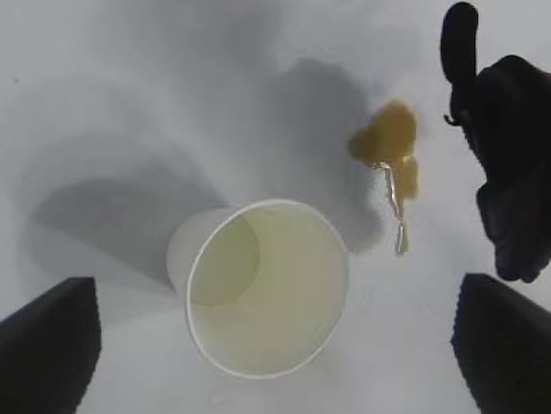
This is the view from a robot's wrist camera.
Nearer to camera: the spot at pixel (452, 131), or the spot at pixel (144, 325)?
The spot at pixel (144, 325).

Compute the depth of the spot at pixel (341, 22) in camera coordinates. Give it in millimeters.
291 millimeters.

Find the depth of the spot at pixel (470, 168). Give it in millimeters.
340 millimeters.

Say which is more distant from the camera: the spot at pixel (299, 385) or the spot at pixel (126, 231).
The spot at pixel (299, 385).

How far does the camera sit from the spot at pixel (5, 168)? Give it in millimeters.
223 millimeters.

Distance between the spot at pixel (452, 131) and the spot at pixel (126, 231) please
Give it in millimeters.
213 millimeters.

The spot at pixel (299, 385) from the spot at pixel (341, 22), distance? Give it in millimeters.
208 millimeters.

How far is the spot at pixel (470, 168) to the spot at pixel (144, 325)? Give it in millimeters.
228 millimeters.

